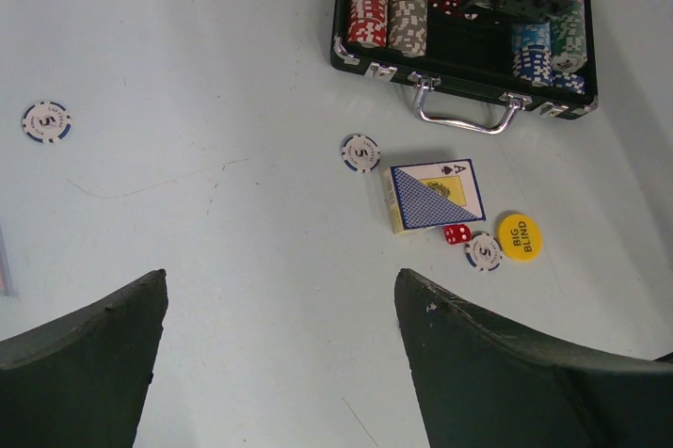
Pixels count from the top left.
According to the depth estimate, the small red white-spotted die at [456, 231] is 409mm from the camera.
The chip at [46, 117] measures 42mm across.
